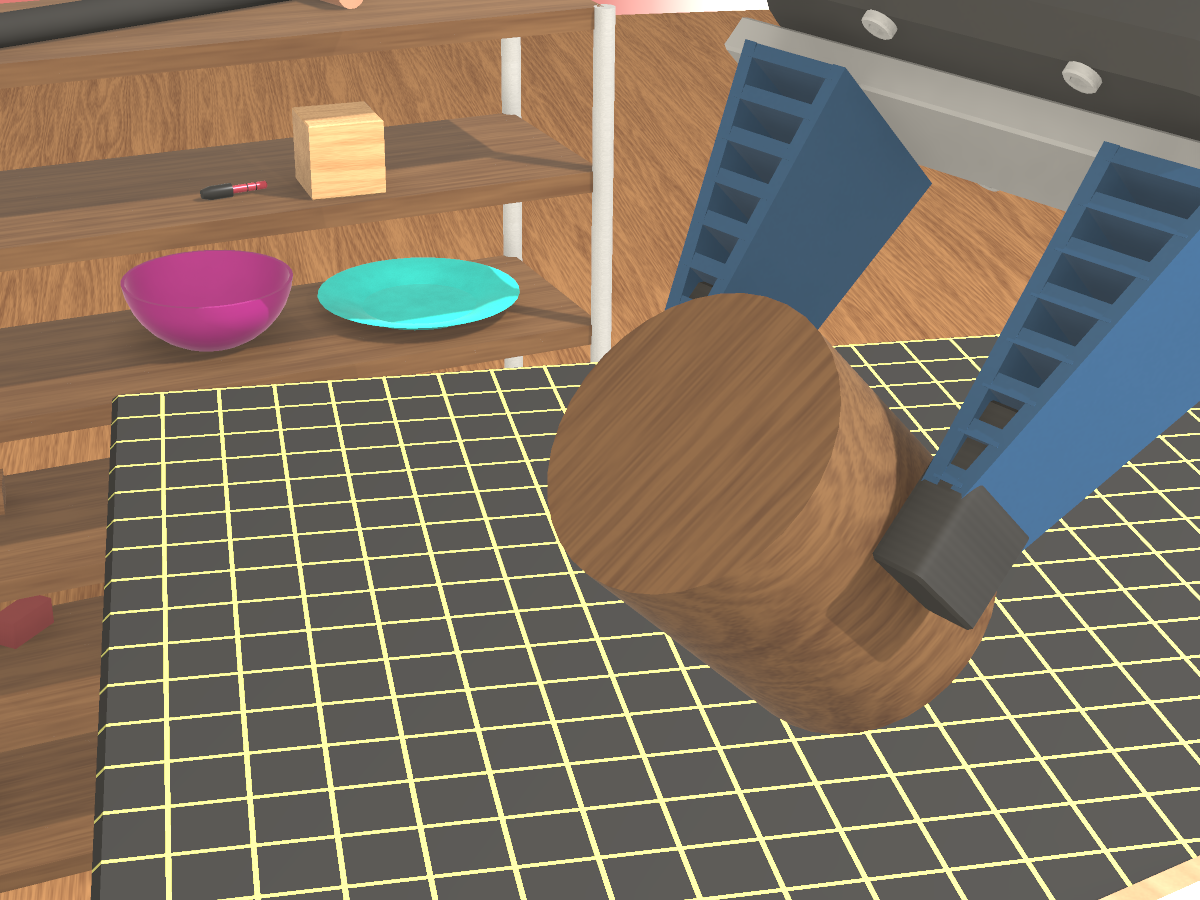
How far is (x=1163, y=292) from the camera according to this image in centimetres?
24.1

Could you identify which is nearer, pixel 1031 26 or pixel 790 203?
pixel 1031 26

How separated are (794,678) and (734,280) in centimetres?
5.7

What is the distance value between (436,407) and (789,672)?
343 mm

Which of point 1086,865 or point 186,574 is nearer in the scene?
point 1086,865

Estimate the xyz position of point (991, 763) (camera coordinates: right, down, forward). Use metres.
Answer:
(0.083, 0.067, 0.426)

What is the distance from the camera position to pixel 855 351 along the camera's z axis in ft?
2.086

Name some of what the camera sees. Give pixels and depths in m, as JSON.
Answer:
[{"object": "cylinder", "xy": [754, 511], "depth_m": 0.241}]

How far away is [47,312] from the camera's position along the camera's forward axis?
2931mm

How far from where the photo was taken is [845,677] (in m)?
0.263

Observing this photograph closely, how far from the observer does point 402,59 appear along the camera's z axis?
14.120 ft

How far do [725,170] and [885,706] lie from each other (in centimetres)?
7.9

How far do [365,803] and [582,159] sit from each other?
133.6 centimetres

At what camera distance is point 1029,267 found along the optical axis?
3.148 metres

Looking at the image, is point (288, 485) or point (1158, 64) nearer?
point (1158, 64)

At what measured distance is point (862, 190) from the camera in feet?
0.956

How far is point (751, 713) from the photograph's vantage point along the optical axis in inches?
17.45

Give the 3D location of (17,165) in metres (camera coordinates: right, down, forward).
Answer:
(-1.041, -0.509, 3.584)
